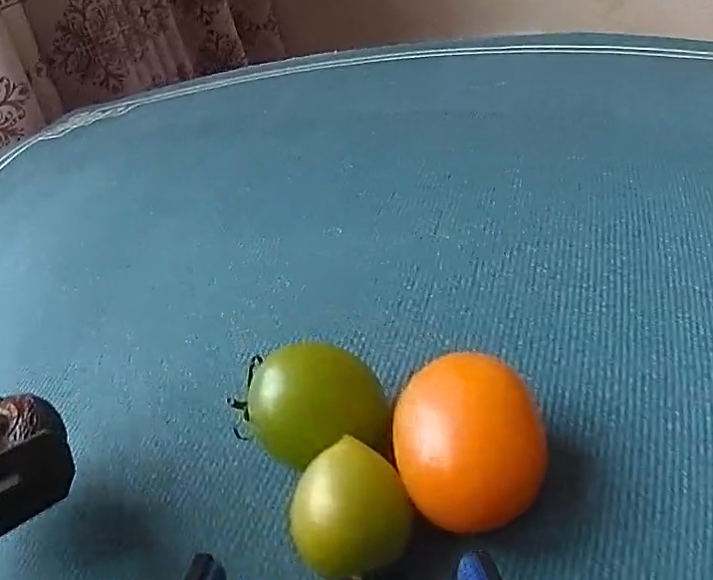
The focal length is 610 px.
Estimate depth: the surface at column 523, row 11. 49 inches, roughly.
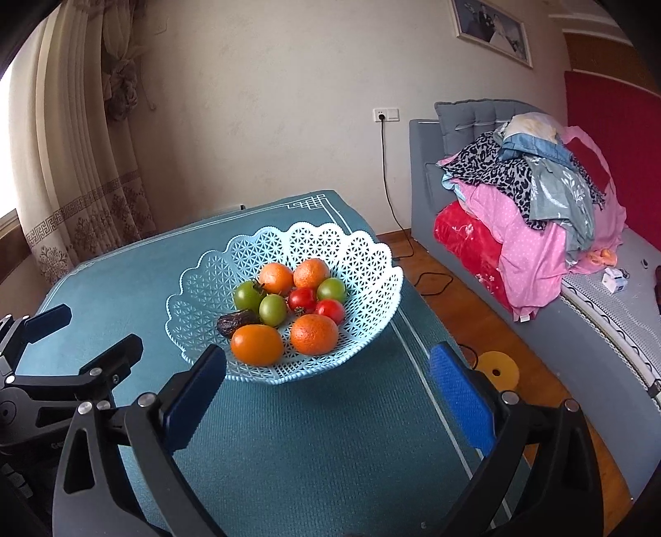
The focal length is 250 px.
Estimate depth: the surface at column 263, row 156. 53 inches, roughly.
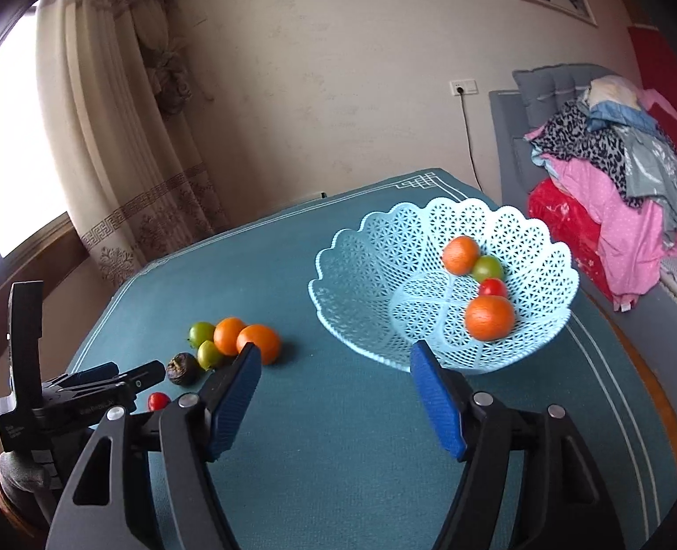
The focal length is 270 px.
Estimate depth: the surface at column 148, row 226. 29 inches, roughly.
